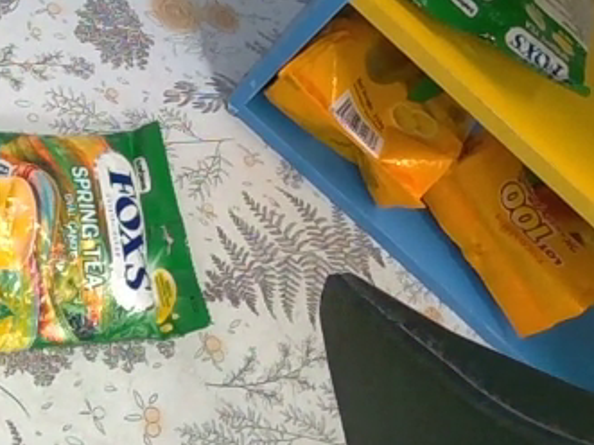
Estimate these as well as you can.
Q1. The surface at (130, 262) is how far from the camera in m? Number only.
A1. 0.429

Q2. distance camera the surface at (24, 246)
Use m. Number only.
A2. 0.395

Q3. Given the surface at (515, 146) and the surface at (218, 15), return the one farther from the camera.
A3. surface at (218, 15)

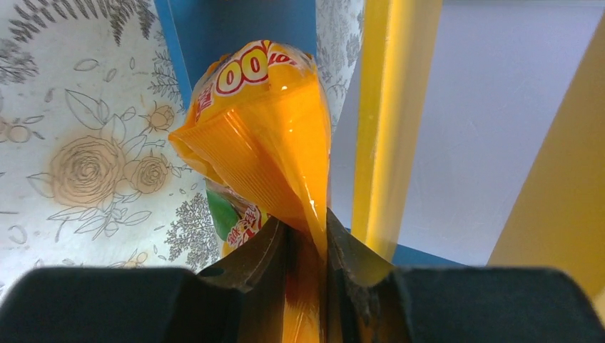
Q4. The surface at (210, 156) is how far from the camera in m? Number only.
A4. 0.119

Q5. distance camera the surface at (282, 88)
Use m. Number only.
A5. 0.112

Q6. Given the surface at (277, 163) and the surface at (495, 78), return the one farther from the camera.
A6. surface at (495, 78)

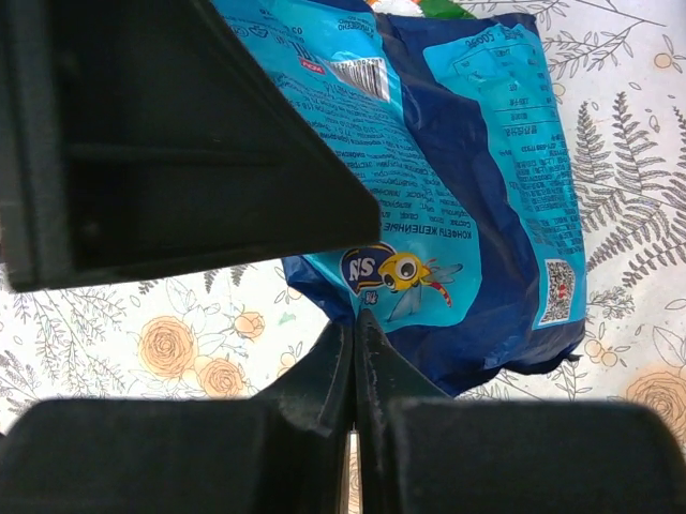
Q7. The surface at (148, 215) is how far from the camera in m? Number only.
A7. 0.095

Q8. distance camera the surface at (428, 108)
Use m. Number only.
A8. 0.182

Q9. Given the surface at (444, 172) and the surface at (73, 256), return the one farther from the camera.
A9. surface at (444, 172)

